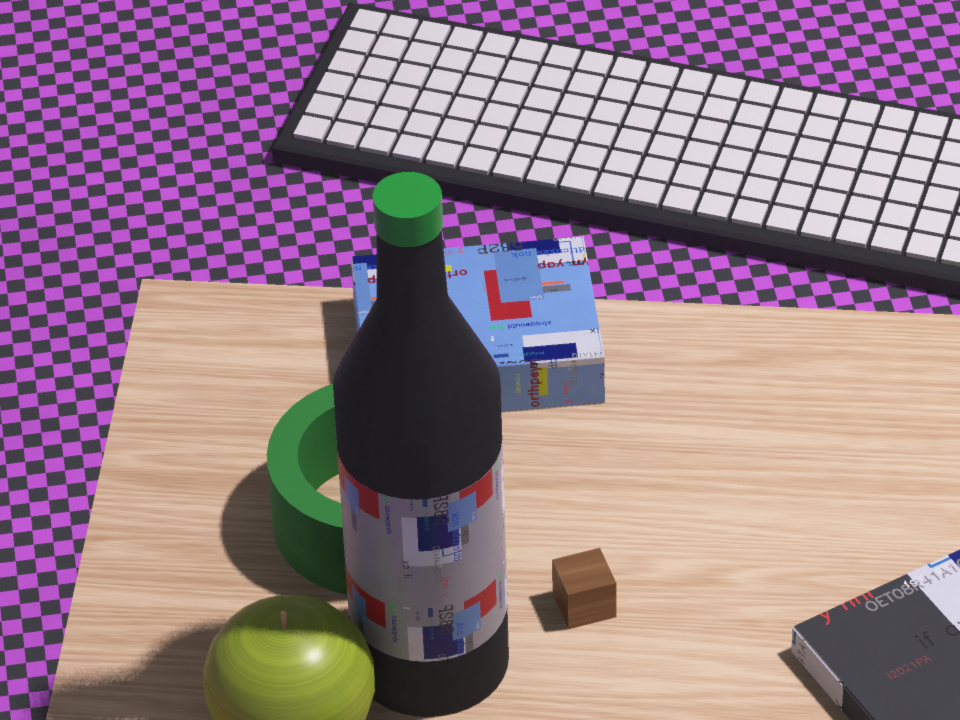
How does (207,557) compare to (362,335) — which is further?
(207,557)

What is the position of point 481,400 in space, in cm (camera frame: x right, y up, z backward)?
(0.1, -1.8, -185.1)

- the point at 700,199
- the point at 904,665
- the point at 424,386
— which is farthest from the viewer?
the point at 700,199

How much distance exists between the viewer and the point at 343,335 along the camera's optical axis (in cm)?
216.2

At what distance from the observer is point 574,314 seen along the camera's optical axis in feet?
6.96

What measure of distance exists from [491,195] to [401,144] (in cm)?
6.0

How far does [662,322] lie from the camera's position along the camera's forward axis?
216.3 centimetres

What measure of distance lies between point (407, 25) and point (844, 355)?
1.124 ft

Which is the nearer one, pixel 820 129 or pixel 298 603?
pixel 298 603

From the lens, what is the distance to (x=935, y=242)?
2178 mm

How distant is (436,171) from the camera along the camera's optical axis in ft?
7.32

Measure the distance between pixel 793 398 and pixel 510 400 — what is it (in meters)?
0.14

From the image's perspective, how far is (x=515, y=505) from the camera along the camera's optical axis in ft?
6.79

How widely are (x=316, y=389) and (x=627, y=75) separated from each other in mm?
281

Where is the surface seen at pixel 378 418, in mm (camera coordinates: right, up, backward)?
(-45, -26, -1843)

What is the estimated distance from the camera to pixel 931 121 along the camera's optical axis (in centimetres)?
224.7

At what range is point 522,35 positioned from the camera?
231.3 centimetres
